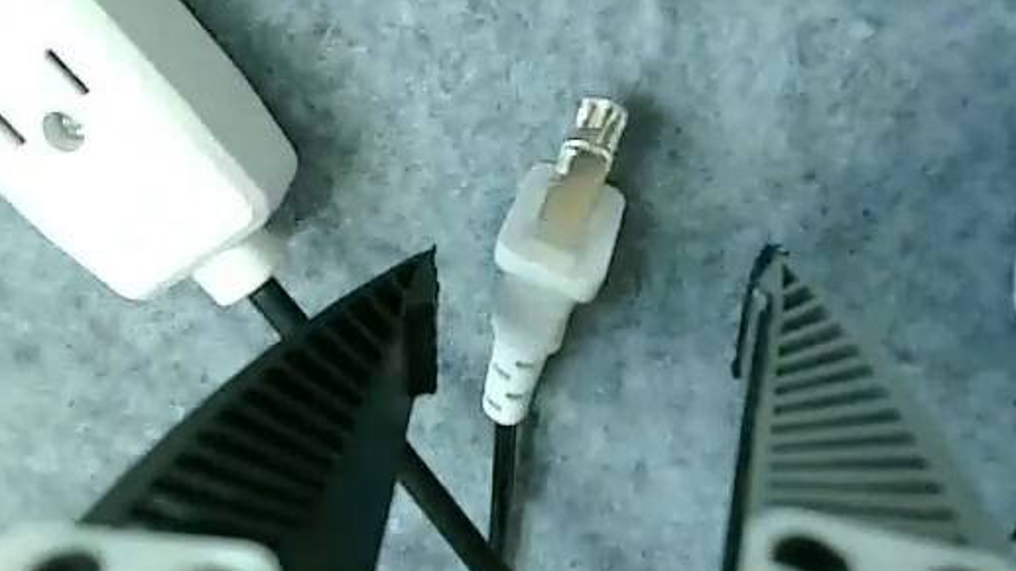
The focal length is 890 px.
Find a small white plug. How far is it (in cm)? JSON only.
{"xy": [560, 229], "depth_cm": 11.4}
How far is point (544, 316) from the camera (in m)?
0.119
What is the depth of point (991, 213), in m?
0.126
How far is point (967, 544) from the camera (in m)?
0.078
